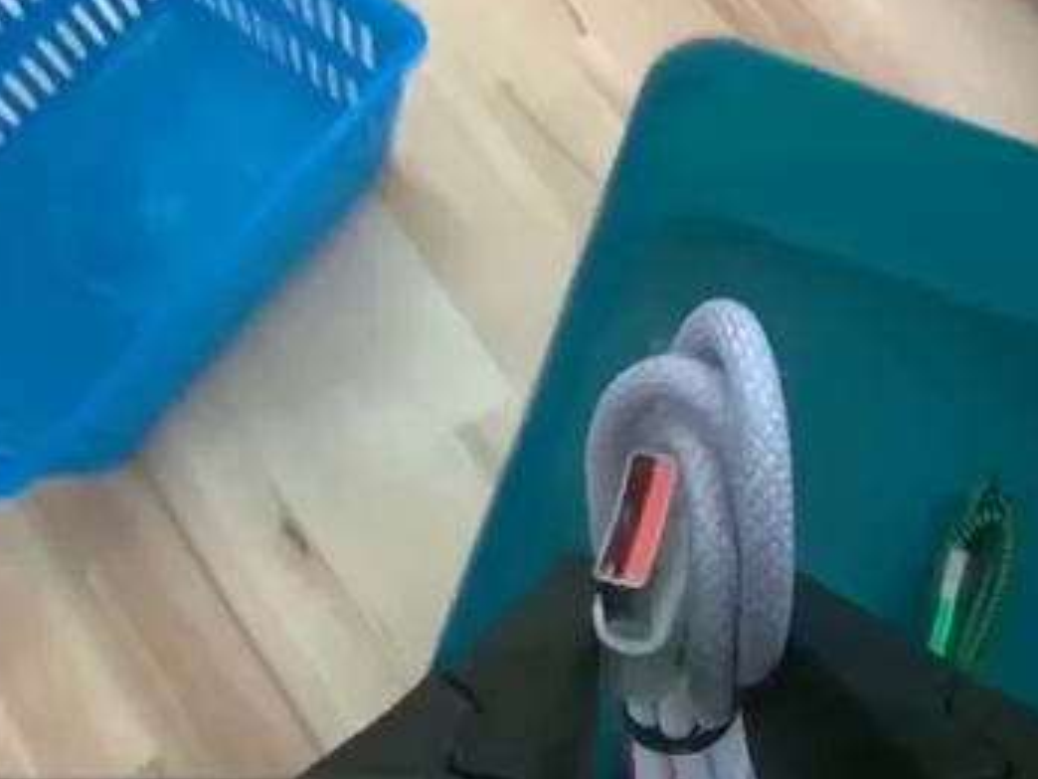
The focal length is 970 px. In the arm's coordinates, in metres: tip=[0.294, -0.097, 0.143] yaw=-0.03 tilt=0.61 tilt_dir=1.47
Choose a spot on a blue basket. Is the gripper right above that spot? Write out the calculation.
Blue basket: at (7, 207)
Where the gripper would land: (668, 586)
Error right in the picture ~ -0.169 m
Error up in the picture ~ 0.120 m
Picture right, in the arm's axes = (cos(yaw), sin(yaw)) = (cos(-0.03), sin(-0.03)) = (1.000, -0.030)
Picture up, in the arm's axes = (-sin(yaw), cos(yaw)) = (0.030, 1.000)
Move = error right * picture right + error up * picture up = -0.169 * (1.000, -0.030) + 0.120 * (0.030, 1.000) = (-0.165, 0.125) m
Target = tip + move = (0.294, -0.097) + (-0.165, 0.125) = (0.129, 0.028) m
Distance to move = sqrt((-0.165)**2 + 0.125**2) = 0.207 m
Lined up (within 0.02 m)? 0.207 >= 0.02, so no
